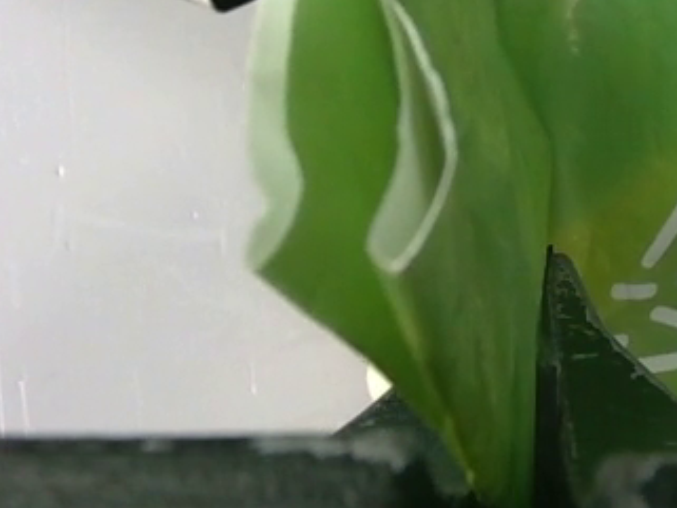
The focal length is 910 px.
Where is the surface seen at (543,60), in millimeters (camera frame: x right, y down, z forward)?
(30, -28, 129)

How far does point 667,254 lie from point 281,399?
0.47 meters

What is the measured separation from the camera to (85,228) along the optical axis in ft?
1.86

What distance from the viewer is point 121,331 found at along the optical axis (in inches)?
22.27

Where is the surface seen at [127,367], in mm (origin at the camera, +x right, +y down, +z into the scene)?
(-114, 63, 564)

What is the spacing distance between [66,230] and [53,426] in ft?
0.35

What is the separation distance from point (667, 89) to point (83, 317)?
1.543ft

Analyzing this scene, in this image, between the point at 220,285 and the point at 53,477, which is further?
the point at 220,285

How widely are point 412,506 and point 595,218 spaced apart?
0.350ft

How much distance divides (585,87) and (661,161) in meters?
0.02

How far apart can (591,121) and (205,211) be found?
0.48 meters

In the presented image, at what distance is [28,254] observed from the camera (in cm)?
55.2

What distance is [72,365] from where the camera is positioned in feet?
1.81

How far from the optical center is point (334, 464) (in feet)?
0.12

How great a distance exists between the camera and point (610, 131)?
0.434 ft

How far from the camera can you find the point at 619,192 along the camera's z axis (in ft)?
0.44

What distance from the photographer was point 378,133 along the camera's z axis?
0.08 meters

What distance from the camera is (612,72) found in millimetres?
130

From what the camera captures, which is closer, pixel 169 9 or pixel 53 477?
pixel 53 477

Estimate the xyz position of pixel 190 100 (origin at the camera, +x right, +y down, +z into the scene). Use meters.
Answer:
(-0.090, -0.098, 0.602)
